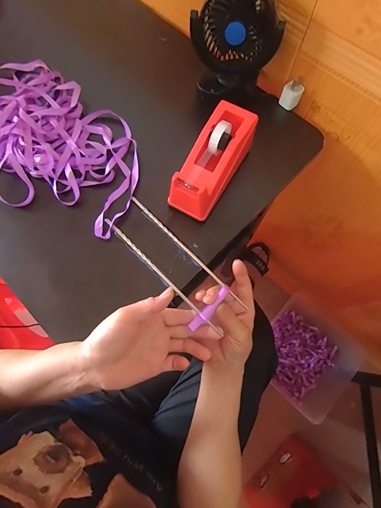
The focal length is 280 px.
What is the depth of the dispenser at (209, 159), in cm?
37.9
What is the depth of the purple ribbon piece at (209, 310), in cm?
34.9
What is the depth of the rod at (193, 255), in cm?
38.3
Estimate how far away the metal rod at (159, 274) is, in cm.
36.9
